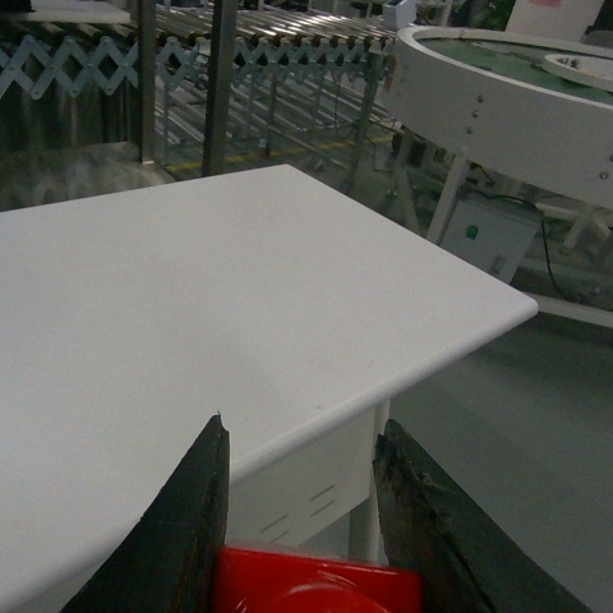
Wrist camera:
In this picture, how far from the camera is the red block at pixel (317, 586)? 0.071 m
